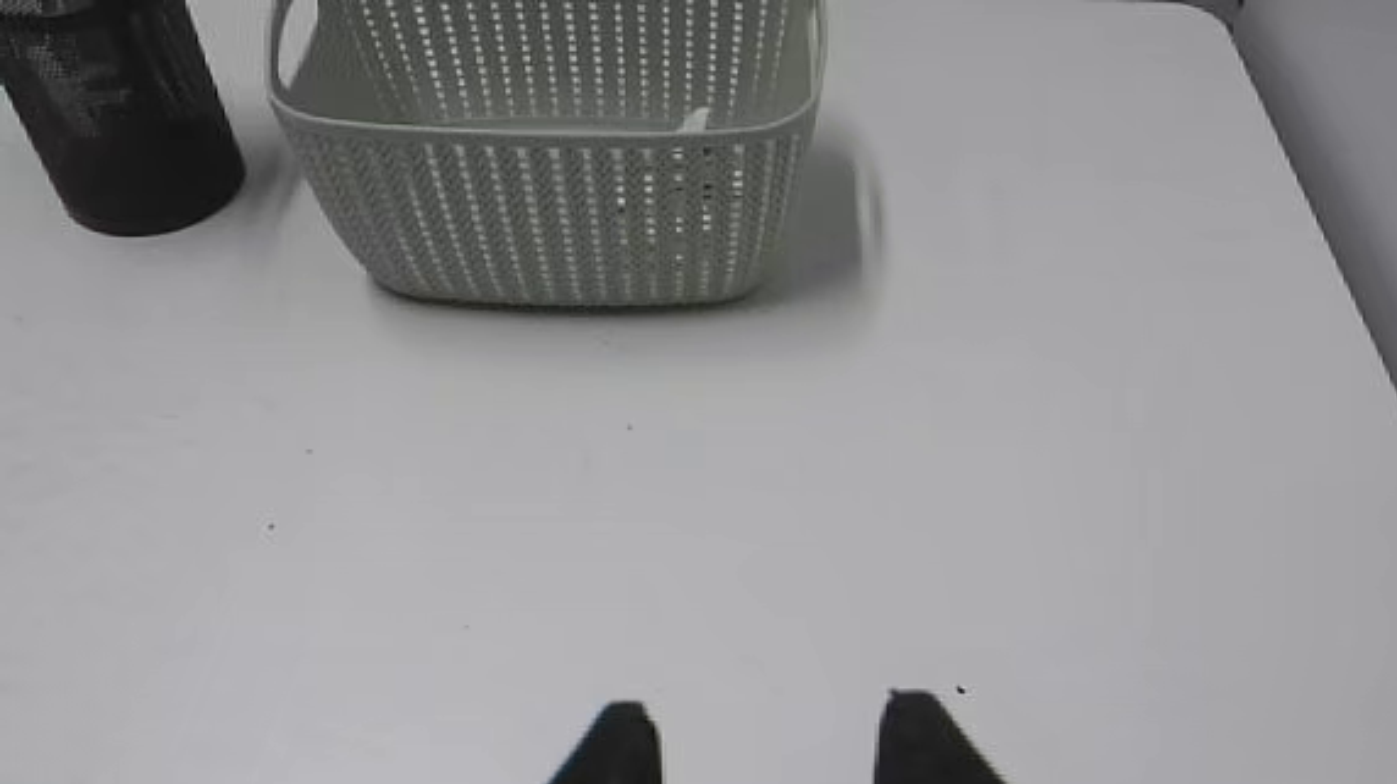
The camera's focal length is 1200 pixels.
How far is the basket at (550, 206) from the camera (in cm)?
43.0
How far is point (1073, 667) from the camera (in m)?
0.39
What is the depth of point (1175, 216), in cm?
53.8
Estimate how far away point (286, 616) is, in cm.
39.3
